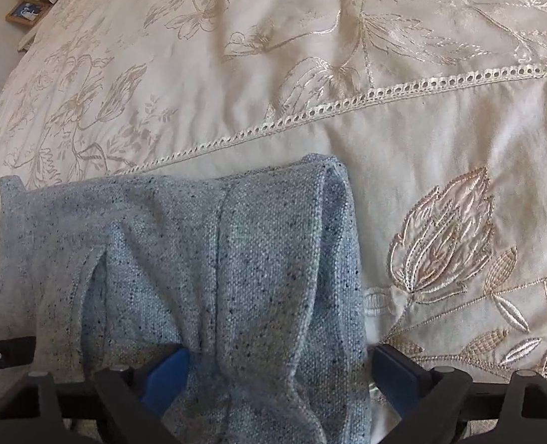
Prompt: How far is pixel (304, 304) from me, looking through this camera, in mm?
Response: 121 millimetres

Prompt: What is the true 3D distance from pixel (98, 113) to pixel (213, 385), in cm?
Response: 27.8 centimetres

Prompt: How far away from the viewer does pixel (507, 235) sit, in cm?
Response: 11.3 centimetres

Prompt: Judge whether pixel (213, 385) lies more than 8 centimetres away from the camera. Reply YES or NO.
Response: YES

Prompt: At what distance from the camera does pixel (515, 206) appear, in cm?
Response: 11.5 centimetres

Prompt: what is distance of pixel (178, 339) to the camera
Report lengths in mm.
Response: 144 millimetres

